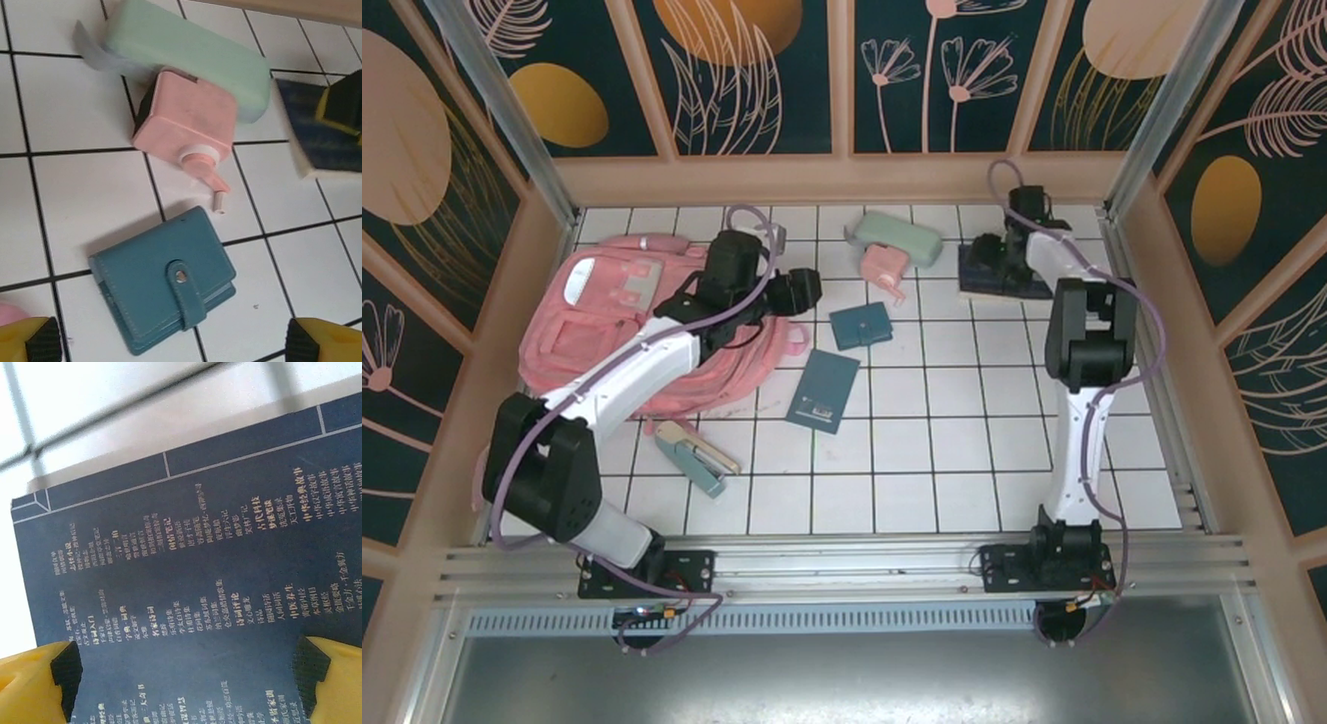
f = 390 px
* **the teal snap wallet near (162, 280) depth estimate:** 28.7 cm
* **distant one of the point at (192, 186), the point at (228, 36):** The point at (228, 36)
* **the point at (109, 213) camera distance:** 31.1 cm
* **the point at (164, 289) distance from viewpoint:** 28.5 cm
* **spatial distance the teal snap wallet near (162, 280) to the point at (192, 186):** 10.2 cm
